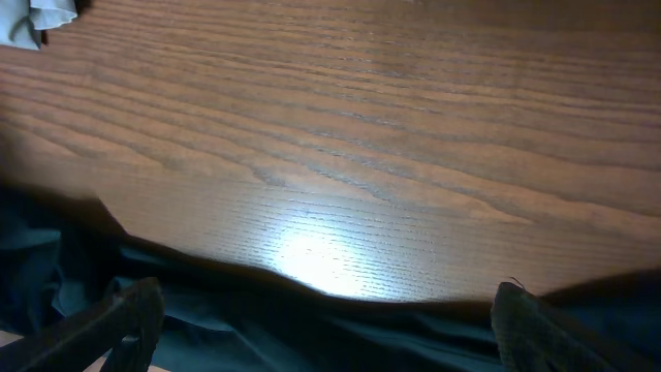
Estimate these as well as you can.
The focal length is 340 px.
Side offset from my fingertips to the dark fabric seen at x=244, y=324?
Left 68 mm.
In the direction the gripper is pointing, how far off is the dark fabric seen at x=244, y=324?
127 mm.
In the wrist image, what vertical offset does the dark fabric seen at x=244, y=324 have from the end effector's pointing axis?
Down 145 mm.
